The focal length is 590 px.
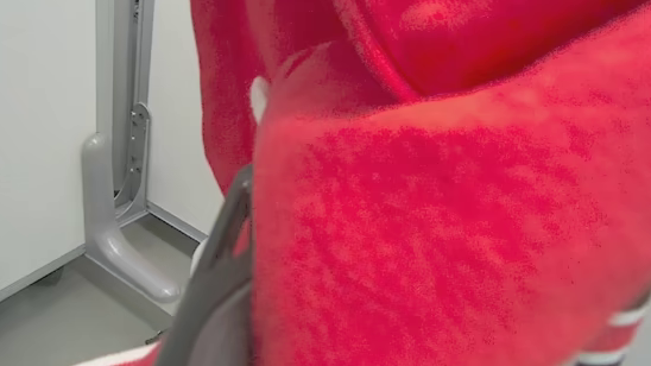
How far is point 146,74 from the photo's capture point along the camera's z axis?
0.791 m

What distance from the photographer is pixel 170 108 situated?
0.796 m

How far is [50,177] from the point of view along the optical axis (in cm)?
67.2

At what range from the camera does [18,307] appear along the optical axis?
77.5cm

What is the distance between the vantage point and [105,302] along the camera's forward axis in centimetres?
81.6

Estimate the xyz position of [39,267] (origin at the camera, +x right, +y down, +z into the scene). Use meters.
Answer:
(-0.367, 0.111, 0.721)

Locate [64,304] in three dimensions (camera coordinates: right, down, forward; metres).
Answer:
(-0.366, 0.173, 0.796)

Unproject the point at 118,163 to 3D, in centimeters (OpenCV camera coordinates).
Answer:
(-31.1, -2.8, 84.6)

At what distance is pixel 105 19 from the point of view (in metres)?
0.636

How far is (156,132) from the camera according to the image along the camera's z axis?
825 millimetres

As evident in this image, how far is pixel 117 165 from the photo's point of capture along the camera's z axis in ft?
2.784

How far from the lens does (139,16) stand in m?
0.745
